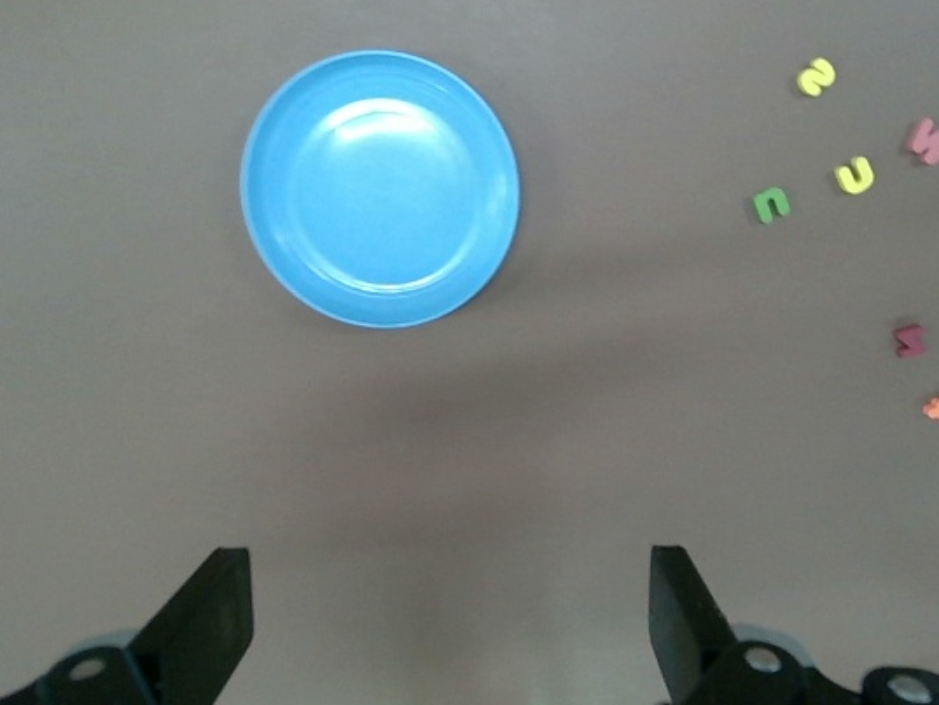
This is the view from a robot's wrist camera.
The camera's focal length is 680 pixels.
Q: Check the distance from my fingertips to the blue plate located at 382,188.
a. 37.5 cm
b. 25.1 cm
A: a
